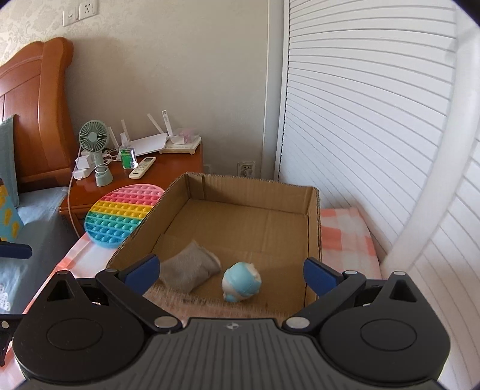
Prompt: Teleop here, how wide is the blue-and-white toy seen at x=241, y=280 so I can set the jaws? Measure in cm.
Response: I'd estimate 4.8 centimetres.

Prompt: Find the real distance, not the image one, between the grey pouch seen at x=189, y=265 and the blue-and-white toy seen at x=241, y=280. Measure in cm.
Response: Roughly 8.4 centimetres.

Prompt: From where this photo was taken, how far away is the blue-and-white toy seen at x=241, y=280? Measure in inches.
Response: Estimated at 9.7 inches.

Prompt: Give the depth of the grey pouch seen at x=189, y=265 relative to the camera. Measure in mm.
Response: 293 millimetres, roughly.

